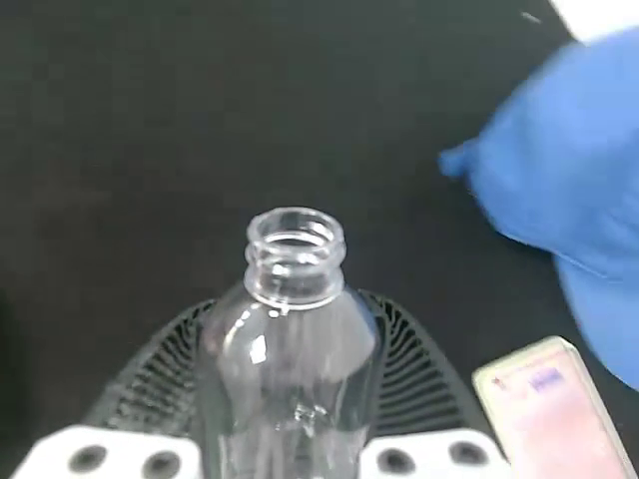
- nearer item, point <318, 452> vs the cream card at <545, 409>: point <318, 452>
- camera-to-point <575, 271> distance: 12.8 inches
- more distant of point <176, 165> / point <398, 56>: point <398, 56>
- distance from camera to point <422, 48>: 14.5 inches
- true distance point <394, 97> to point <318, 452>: 11.7 inches
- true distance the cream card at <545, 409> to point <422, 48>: 11.1 inches
